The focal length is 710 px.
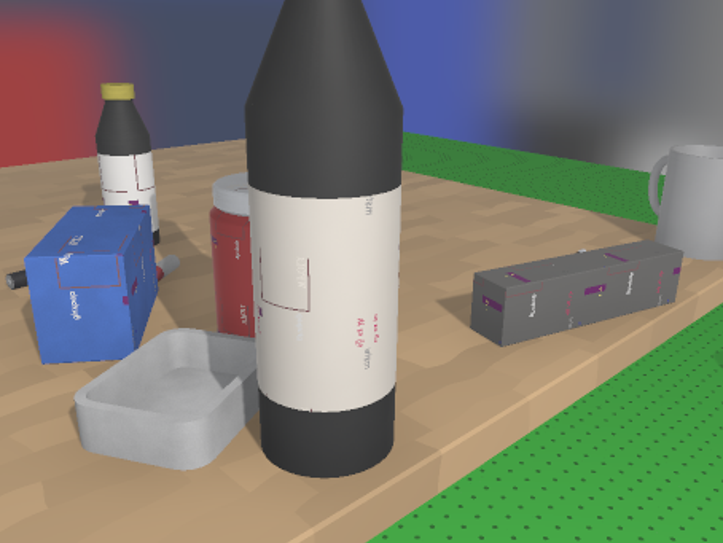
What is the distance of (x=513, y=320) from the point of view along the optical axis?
1.701 feet

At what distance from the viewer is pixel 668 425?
1.829 m

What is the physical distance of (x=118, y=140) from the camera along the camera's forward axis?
69.6cm

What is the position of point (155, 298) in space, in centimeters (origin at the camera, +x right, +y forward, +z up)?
(-17.3, 60.4, -2.3)

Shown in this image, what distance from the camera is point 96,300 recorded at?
1.584 ft

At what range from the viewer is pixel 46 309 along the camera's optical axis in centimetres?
48.0

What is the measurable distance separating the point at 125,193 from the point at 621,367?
0.491m

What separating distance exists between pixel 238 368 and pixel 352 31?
243mm

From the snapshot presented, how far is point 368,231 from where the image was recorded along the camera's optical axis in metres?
0.333

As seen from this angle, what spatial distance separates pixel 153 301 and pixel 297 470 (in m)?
0.273

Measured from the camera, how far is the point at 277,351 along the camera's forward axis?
355 mm

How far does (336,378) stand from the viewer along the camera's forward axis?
0.352m

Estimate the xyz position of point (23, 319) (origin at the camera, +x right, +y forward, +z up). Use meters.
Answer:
(-0.264, 0.566, -0.038)

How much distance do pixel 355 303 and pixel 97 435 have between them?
16.5 cm

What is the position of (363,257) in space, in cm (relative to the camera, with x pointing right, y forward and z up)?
(0.1, 33.6, 0.7)

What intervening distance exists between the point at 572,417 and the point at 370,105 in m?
1.713

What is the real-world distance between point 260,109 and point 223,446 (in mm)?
189

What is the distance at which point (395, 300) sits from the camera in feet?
1.200
